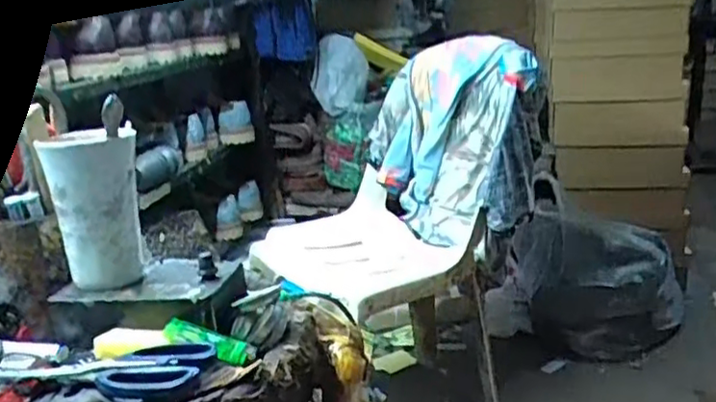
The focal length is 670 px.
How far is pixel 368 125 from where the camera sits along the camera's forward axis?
1885 mm

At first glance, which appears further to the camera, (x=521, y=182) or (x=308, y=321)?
(x=521, y=182)

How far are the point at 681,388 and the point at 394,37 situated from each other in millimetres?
1617

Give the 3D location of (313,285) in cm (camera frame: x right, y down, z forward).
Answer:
(-8.7, 16.4, 129.4)

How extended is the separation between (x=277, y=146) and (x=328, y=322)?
1.32 m

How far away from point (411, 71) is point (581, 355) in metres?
0.79

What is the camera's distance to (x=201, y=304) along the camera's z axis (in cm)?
57.5

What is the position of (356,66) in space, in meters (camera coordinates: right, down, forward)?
(-0.004, -0.397, 1.968)

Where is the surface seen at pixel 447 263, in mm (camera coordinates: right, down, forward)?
(171, 118, 1263)

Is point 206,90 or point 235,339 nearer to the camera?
point 235,339

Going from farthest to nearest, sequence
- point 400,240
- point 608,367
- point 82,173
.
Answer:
point 608,367 > point 400,240 > point 82,173

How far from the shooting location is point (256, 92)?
1840 mm

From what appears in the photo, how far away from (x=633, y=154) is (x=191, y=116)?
3.885ft

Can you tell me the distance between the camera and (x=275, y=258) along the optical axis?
1.28 meters

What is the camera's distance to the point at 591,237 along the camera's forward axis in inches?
64.30

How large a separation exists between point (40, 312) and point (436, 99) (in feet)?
3.00

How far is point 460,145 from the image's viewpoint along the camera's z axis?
128.4 centimetres

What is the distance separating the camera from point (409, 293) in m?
1.10

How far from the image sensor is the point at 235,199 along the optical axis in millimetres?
1687

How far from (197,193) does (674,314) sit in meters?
1.14

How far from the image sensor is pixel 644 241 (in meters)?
1.59

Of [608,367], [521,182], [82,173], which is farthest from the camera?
[608,367]

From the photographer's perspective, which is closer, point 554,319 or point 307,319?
point 307,319
